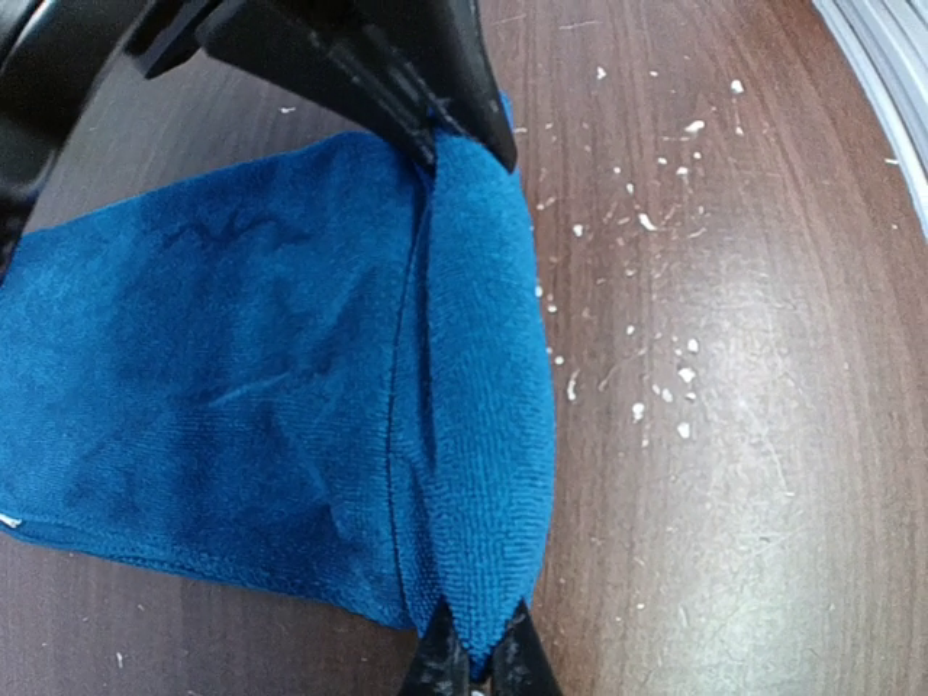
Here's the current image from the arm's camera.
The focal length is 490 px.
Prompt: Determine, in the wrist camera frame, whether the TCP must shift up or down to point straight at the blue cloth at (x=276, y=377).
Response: Up.

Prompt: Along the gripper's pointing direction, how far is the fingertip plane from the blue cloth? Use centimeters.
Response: About 5.3cm.

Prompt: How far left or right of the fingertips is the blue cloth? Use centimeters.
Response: Left by 5.8cm.

